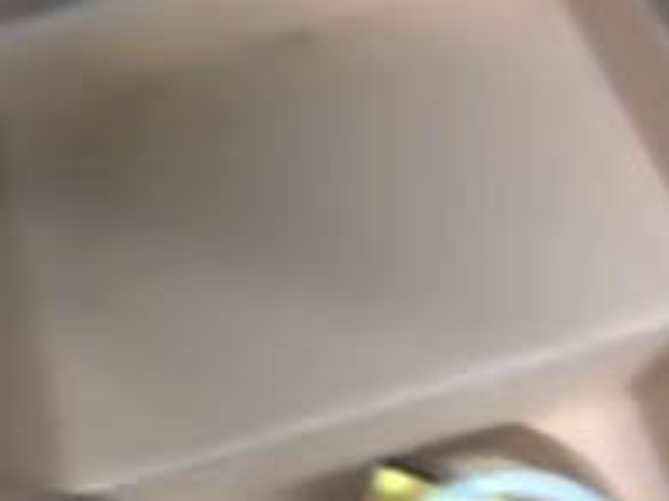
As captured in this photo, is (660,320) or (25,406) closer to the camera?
(660,320)

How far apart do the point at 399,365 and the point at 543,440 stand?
11.0 cm

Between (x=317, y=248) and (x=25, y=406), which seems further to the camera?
(x=25, y=406)

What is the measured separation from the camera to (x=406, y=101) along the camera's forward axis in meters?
0.353

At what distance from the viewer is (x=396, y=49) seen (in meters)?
0.357

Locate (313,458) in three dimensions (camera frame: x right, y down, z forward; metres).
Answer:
(-0.008, 0.066, 0.360)

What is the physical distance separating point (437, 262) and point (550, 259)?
0.032 metres

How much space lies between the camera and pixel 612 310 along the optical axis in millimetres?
328

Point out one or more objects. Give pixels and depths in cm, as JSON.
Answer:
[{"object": "container", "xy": [344, 173], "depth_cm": 34.5}]

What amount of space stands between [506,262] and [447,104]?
2.11 inches

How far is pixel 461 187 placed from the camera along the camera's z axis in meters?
0.342

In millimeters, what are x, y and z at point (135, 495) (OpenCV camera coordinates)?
(-61, 74, 334)

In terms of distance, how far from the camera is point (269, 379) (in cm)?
32.2

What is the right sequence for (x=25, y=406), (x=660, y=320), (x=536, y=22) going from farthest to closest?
(x=25, y=406), (x=536, y=22), (x=660, y=320)

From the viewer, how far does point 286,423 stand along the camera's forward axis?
318 millimetres

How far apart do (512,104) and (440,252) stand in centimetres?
5.2

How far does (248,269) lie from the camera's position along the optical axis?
334mm

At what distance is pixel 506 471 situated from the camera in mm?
391
